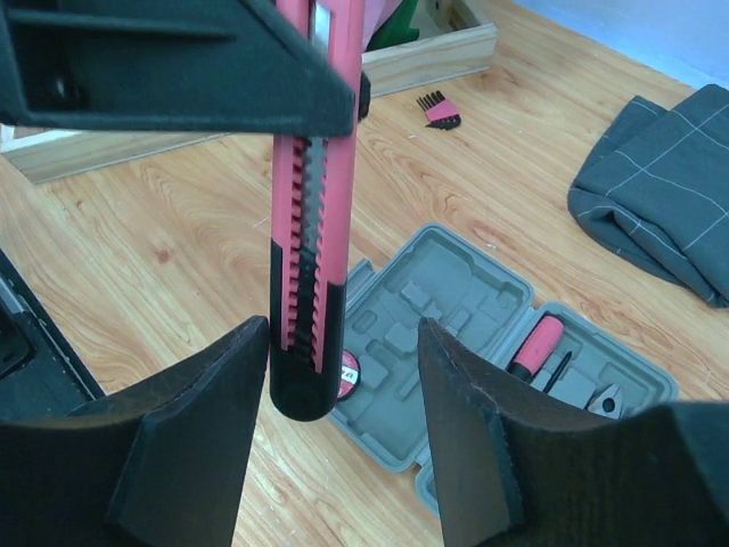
Query: Suppose the case located at (441, 278) doesn't move. Would the pink utility knife located at (312, 164) have to travel farther from the camera or closer to the camera to reach it? Answer in JSON.
Result: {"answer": "farther"}
Query: The case located at (441, 278): which way does the pink utility knife located at (312, 164) have to move to get there, right or left? Answer in JSON.
Result: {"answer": "right"}
Query: If you start at the pink utility knife located at (312, 164) and move toward the case located at (441, 278) in the picture, do you go down or up? Answer in JSON.
Result: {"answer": "down"}
